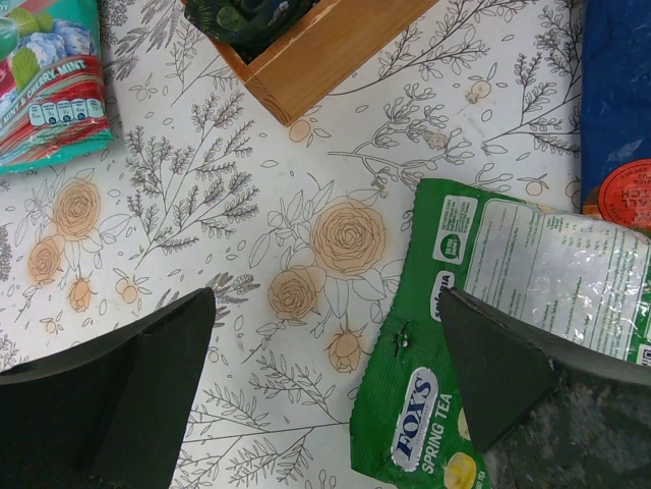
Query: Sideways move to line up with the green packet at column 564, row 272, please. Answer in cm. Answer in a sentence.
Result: Measured left/right from the fingertips, the green packet at column 564, row 272 sits 8.8 centimeters to the right.
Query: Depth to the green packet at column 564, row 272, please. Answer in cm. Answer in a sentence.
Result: From where the picture was taken, the green packet at column 564, row 272 is about 14.7 centimeters away.
